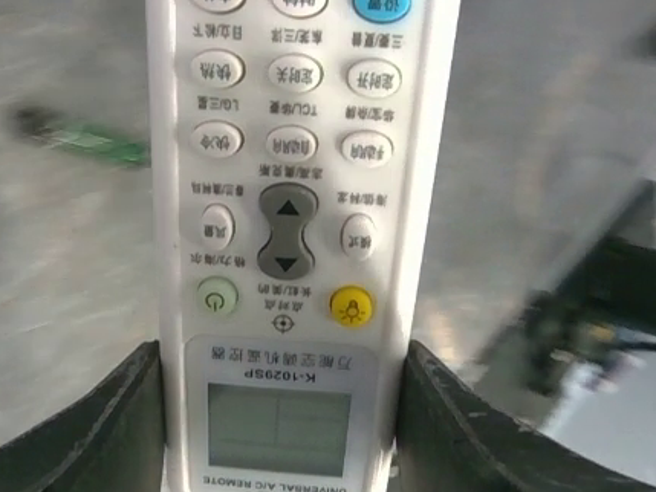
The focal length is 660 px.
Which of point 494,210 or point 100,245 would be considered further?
point 494,210

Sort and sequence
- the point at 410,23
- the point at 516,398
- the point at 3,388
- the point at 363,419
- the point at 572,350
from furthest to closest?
the point at 572,350, the point at 516,398, the point at 3,388, the point at 363,419, the point at 410,23

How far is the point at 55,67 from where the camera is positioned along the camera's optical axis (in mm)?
202

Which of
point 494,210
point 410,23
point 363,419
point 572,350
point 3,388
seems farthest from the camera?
point 572,350

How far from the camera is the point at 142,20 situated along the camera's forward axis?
0.219 m

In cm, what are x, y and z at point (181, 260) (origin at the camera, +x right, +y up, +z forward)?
(-2.6, -0.3, 11.3)

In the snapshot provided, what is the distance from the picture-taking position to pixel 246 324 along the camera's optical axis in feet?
0.386

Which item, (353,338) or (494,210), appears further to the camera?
(494,210)

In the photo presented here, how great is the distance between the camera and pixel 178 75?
103mm

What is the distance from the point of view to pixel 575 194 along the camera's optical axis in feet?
1.526

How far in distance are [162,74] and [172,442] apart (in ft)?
0.227

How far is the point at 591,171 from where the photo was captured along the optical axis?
1.559 feet

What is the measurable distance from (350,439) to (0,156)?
0.140 meters

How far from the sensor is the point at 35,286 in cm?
21.0

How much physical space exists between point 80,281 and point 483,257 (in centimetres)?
25.0

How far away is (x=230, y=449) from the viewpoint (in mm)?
126

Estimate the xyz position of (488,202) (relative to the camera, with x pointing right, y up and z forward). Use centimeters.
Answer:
(9.2, 2.5, 39.0)

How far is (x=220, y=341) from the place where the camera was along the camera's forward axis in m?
0.119

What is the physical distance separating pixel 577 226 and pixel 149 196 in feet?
1.123

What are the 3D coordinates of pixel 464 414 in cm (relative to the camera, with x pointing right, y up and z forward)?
(2.0, -2.5, 9.7)

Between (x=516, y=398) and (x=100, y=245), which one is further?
(x=516, y=398)

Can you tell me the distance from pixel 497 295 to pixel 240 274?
328 mm
